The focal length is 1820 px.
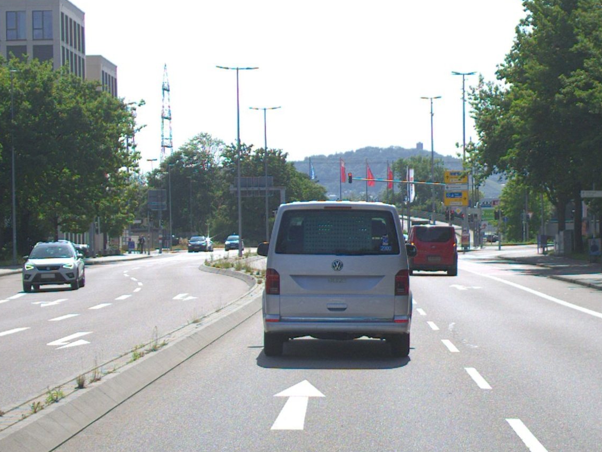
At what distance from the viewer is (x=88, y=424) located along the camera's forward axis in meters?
14.2

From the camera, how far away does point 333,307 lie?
2157 cm

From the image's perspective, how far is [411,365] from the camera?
2205 cm

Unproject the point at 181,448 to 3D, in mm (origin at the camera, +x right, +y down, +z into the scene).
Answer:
(-868, 1597, 13214)

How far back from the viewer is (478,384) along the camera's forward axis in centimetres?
1940

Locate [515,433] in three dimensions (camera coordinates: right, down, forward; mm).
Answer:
(1705, 1640, 14443)

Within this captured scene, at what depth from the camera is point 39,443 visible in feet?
40.5

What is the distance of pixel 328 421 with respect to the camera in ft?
49.9

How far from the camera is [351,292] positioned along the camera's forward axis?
21.7 m

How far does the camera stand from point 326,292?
2142 cm

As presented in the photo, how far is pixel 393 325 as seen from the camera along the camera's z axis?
21615mm
